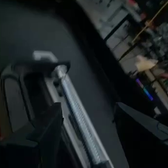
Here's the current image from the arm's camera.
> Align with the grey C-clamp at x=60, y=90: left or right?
left
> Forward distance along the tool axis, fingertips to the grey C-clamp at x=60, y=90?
7.1 centimetres
